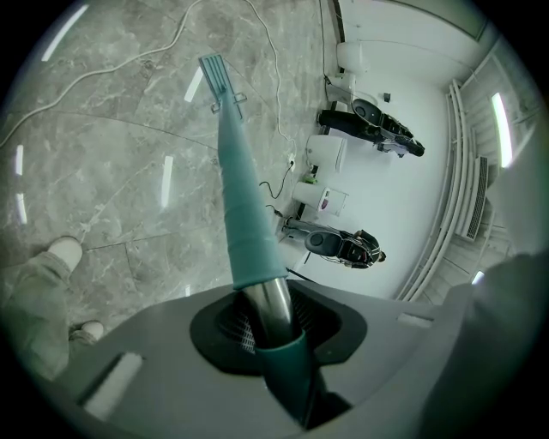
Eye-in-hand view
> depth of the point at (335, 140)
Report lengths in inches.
54.6
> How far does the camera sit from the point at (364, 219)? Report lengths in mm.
2066
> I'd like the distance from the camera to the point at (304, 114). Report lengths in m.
1.139
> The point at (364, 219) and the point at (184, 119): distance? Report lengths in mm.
2621
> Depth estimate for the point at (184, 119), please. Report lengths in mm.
346
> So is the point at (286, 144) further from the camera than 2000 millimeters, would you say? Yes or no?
No
